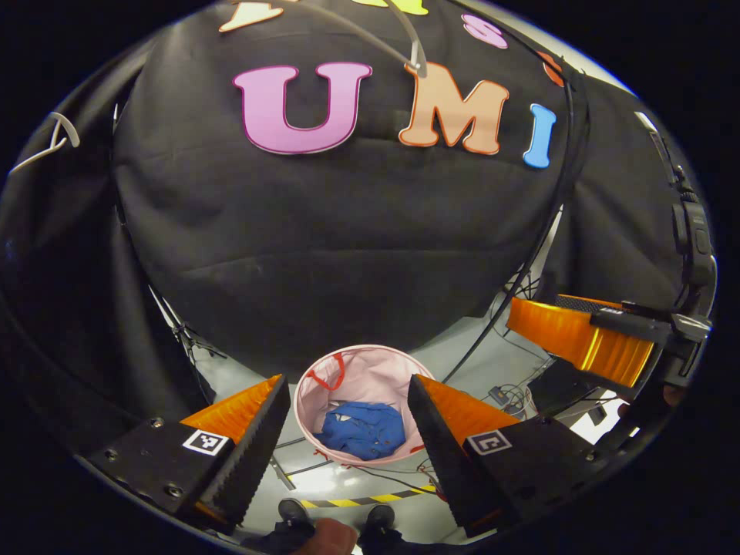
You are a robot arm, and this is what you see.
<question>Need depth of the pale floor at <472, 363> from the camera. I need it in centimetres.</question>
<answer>121.5 centimetres</answer>
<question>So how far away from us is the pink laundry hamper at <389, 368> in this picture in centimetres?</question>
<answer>73.3 centimetres</answer>
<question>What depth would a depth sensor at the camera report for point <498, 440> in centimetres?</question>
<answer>6.5 centimetres</answer>
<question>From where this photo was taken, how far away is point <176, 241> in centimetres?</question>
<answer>42.5 centimetres</answer>
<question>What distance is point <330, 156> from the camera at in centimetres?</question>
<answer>45.3 centimetres</answer>
